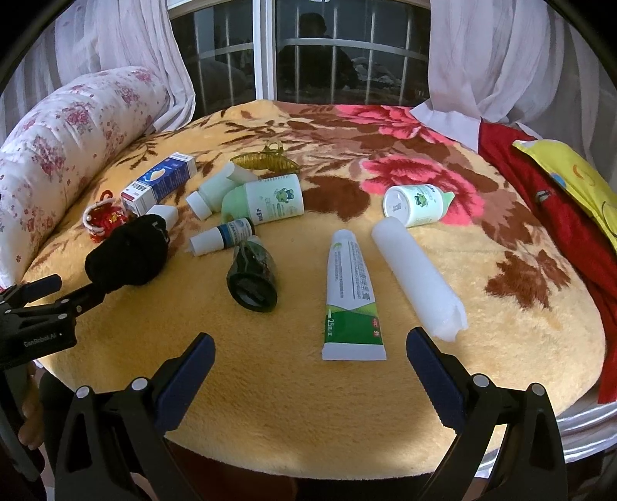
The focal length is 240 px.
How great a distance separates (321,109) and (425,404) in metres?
0.639

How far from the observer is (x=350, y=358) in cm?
12.5

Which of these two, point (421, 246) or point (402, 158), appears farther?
point (402, 158)

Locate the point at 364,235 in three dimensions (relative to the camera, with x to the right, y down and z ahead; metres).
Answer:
(0.056, -0.032, 0.239)

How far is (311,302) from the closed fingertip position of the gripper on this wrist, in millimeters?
38

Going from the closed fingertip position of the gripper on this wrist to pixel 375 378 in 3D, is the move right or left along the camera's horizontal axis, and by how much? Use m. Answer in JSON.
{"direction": "right", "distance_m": 0.036}

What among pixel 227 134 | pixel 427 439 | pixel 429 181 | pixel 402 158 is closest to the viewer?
pixel 427 439

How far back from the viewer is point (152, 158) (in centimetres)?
39.2

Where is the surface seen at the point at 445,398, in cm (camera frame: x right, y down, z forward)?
(4.9, 4.8, 6.7)

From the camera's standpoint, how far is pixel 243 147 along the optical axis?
0.375 metres

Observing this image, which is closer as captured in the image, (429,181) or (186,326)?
(186,326)

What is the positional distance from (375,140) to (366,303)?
385 mm

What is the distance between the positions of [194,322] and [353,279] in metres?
0.114

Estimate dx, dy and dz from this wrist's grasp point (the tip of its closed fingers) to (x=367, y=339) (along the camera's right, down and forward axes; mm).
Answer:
(32, 6, 4)

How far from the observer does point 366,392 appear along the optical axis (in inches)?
4.63

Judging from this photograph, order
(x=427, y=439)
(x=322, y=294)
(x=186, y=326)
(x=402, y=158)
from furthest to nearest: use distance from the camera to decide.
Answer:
(x=402, y=158)
(x=322, y=294)
(x=186, y=326)
(x=427, y=439)

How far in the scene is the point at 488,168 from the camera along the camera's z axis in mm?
369

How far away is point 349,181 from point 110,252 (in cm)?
28.6

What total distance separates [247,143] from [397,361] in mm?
423

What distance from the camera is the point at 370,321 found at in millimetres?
141

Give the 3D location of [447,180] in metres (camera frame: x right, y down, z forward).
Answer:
(0.223, -0.141, 0.322)

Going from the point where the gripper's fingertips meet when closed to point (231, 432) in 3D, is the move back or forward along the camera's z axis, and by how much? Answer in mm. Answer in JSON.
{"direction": "back", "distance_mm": 23}

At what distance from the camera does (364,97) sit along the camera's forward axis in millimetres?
591

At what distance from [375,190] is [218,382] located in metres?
0.278

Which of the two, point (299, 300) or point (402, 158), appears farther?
point (402, 158)

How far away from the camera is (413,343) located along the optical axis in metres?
0.099

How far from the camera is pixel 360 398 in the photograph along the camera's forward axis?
4.56 inches
